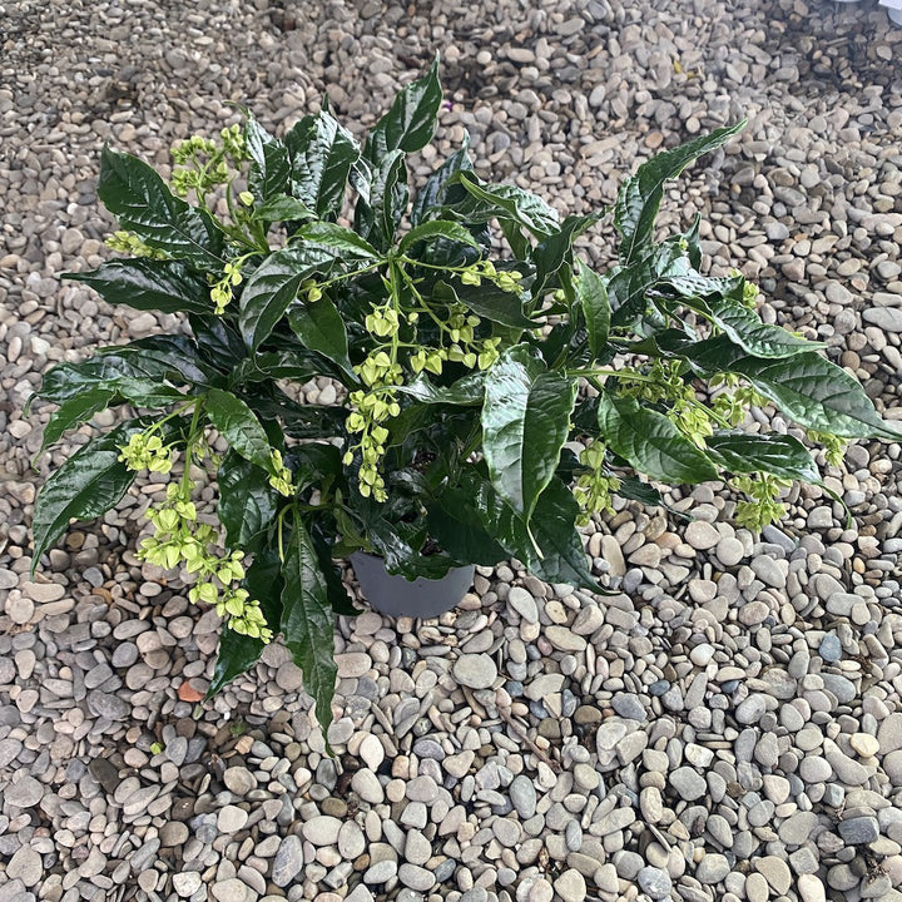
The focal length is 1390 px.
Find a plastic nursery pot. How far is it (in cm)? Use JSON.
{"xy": [409, 590], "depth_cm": 167.6}
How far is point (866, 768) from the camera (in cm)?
167.6
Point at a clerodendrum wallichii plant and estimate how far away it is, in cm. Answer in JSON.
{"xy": [410, 372], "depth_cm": 134.4}
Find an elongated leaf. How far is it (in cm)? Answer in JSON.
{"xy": [310, 622], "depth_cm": 137.9}
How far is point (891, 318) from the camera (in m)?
2.11
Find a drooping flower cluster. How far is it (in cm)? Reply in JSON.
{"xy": [192, 543], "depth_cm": 121.8}
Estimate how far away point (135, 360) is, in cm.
131.1
